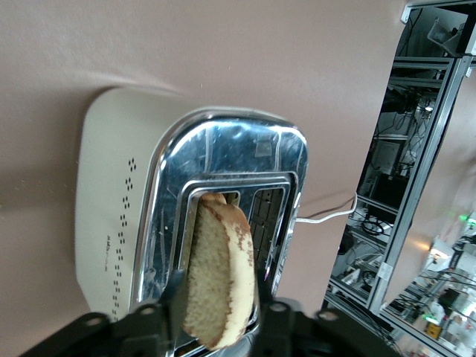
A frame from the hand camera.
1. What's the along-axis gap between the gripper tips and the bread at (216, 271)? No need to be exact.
2 centimeters or so.
